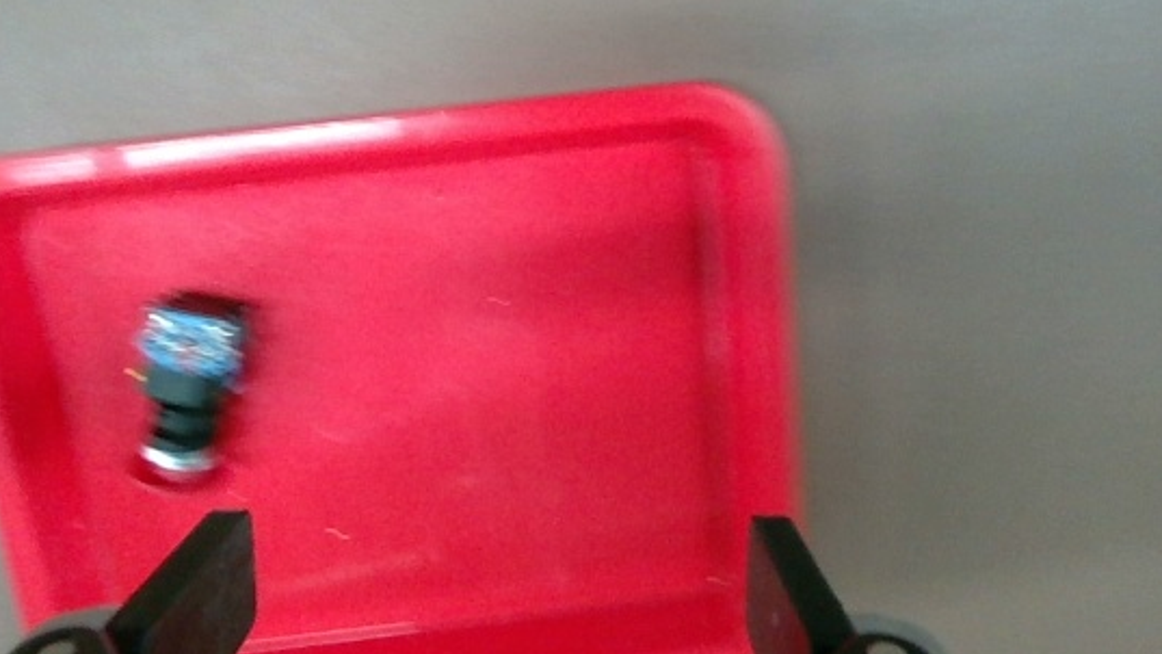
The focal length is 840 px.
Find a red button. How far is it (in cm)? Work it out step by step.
Pixel: (187, 393)
Opposite edges: (167, 475), (200, 310)
Size in pixels = √((200 - 167)² + (475 - 310)²) = 168 px
Actual size ≈ 7.0 cm
Depth = focal length × actual size / size in pixels = 840 × 7.0 / 168 = 35.0 cm
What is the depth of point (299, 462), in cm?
37.5
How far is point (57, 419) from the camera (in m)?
0.359
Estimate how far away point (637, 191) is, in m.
0.357
